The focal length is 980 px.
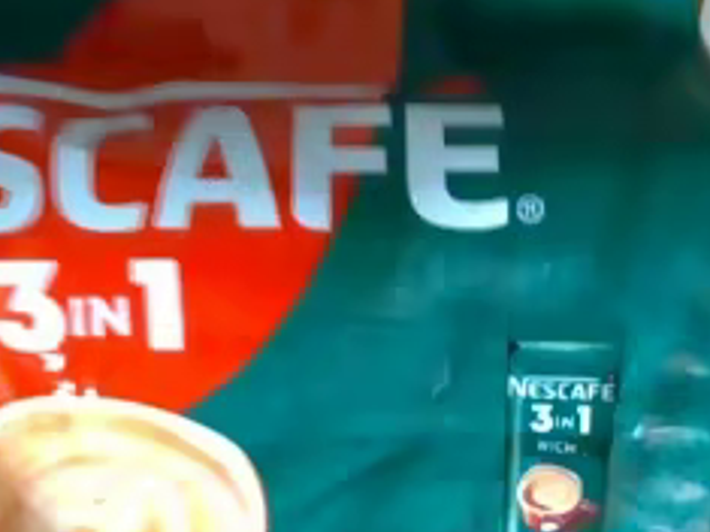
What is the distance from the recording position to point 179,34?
17.4 cm

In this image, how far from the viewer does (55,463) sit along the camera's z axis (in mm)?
152

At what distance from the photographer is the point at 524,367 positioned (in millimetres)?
149

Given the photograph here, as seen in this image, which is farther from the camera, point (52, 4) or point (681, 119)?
point (52, 4)

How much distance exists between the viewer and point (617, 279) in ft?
0.482

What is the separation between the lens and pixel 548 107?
6.07 inches

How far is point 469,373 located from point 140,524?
0.194 feet

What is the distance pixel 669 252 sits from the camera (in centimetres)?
14.7

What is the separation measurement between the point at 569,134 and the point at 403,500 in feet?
0.200

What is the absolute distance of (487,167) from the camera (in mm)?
148

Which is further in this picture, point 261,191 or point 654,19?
point 654,19

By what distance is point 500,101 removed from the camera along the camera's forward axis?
0.155 m

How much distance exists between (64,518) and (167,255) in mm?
47

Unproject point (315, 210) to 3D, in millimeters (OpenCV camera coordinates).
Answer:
(-6, -8, 146)

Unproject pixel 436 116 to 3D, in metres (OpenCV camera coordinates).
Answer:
(0.012, -0.022, 0.151)

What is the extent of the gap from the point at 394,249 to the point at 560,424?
3.6 centimetres

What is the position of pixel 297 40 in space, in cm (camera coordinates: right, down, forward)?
(-1.1, -3.9, 17.6)

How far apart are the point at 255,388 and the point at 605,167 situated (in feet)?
0.201

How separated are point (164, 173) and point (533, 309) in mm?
58

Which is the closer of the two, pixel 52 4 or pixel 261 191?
pixel 261 191

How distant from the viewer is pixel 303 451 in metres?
0.154
